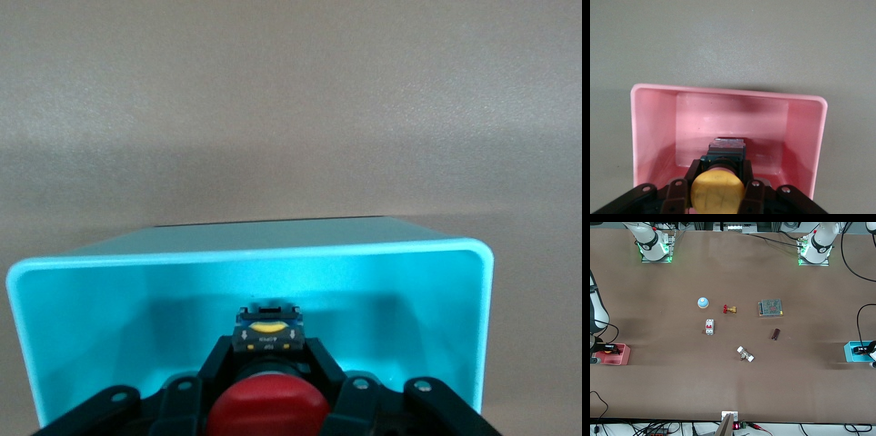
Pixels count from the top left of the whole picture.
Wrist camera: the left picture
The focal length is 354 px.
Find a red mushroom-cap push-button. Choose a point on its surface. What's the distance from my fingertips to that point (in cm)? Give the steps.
Where the fingertips would meet: at (271, 355), depth ≈ 16.4 cm
Red mushroom-cap push-button: at (266, 407), depth ≈ 10.3 cm
Ahead = object depth − fingertip depth = 10.3 − 16.4 = -6.1 cm
Right of the fingertips ≈ 0.2 cm
Down from the fingertips ≈ -0.8 cm
Total distance = √(ahead² + right² + down²) = √((-6.1)² + 0.2² + (-0.8)²) = 6.2 cm
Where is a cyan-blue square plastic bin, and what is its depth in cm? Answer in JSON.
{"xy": [382, 290], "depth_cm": 17.5}
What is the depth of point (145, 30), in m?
0.152
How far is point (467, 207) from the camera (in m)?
0.170
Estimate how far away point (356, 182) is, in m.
0.166
